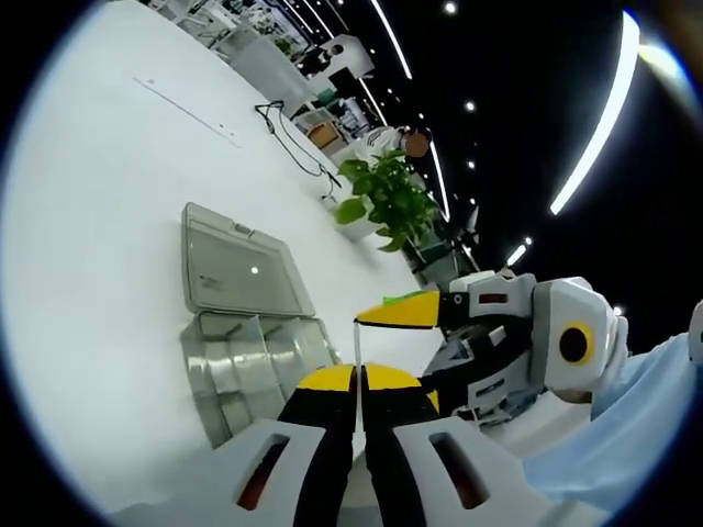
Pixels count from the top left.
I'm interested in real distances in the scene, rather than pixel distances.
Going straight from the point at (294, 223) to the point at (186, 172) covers 25.4 centimeters.
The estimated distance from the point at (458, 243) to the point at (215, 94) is 220.9 centimeters.
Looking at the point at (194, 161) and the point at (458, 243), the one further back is the point at (458, 243).
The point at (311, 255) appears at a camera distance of 45.0 centimeters.
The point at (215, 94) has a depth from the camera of 38.1 centimeters.
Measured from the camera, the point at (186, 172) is 22.8 centimeters away.
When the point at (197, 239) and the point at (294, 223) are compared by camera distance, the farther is the point at (294, 223).
